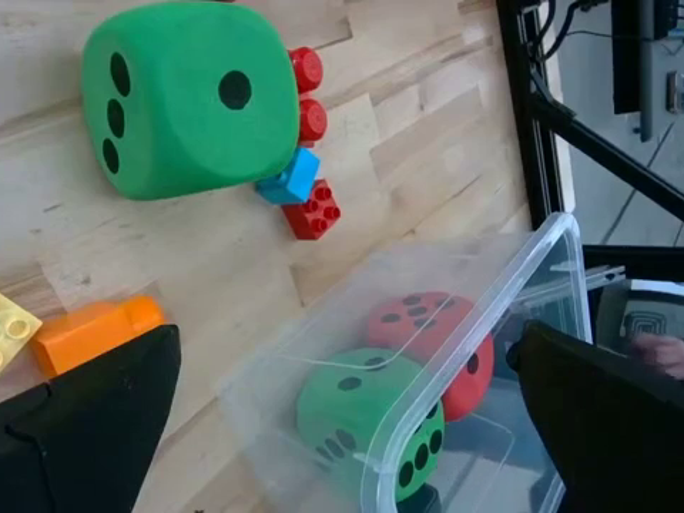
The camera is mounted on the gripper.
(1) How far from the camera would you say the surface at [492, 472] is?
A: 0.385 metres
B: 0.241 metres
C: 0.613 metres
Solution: A
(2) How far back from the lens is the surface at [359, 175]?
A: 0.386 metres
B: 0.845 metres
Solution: A
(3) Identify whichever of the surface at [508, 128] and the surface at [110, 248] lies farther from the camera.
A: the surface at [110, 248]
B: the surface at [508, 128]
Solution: B
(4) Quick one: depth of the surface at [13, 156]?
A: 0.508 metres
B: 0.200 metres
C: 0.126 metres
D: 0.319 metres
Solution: B
